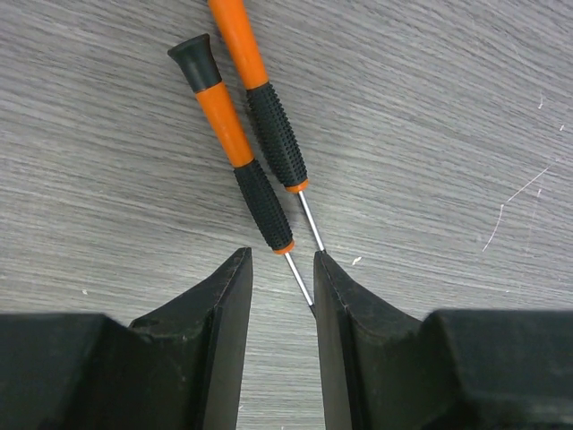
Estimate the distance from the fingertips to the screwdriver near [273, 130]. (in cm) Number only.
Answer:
5.2
